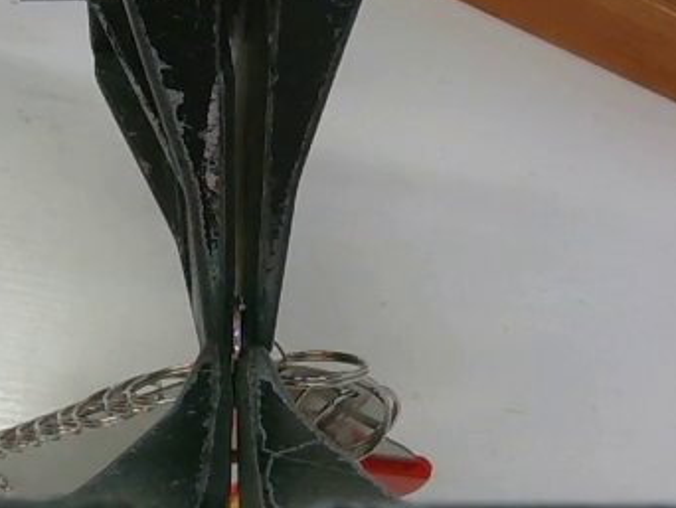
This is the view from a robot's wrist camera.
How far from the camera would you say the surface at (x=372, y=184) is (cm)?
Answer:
About 37.7 cm.
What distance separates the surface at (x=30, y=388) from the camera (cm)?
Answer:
Approximately 27.7 cm.
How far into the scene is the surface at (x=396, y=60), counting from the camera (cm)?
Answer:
The depth is 42.6 cm.
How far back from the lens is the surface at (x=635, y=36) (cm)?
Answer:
45.0 cm, roughly.
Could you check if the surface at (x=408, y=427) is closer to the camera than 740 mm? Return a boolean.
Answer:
True
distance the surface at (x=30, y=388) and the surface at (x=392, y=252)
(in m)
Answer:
Just about 0.170 m.
